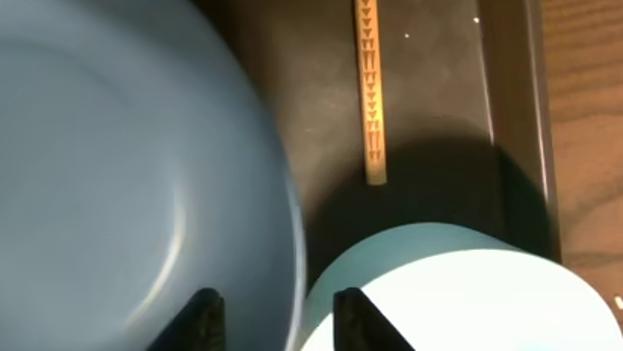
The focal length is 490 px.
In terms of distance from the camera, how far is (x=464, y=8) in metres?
0.174

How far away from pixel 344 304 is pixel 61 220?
0.136 m

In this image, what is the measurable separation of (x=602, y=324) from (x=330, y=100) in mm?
120

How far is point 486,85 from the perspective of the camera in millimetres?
184

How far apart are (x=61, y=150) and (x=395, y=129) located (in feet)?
0.405

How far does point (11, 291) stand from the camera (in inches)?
7.24

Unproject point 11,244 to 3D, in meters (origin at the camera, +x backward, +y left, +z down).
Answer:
(-0.179, 0.114, 0.026)

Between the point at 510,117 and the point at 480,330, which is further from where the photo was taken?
the point at 480,330

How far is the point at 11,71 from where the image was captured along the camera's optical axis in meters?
0.160

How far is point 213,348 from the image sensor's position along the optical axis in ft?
0.278

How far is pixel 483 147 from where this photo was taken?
0.630 ft

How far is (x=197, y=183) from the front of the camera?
7.05 inches

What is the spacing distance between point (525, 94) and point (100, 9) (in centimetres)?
15.4

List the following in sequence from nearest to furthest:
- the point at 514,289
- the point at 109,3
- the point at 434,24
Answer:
the point at 109,3 → the point at 434,24 → the point at 514,289

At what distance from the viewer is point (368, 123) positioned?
0.183 m

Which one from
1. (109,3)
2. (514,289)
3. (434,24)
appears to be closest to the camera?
(109,3)

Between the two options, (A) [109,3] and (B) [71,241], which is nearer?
(A) [109,3]

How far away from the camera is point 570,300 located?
0.180m

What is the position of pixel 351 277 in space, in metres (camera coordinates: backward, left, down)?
(-0.177, -0.014, 0.035)

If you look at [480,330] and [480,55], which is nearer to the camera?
[480,55]

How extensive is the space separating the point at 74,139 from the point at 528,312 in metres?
0.189

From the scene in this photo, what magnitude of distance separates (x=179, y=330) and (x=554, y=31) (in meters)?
0.173

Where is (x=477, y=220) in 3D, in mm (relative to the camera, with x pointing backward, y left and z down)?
(-202, -65, 17)
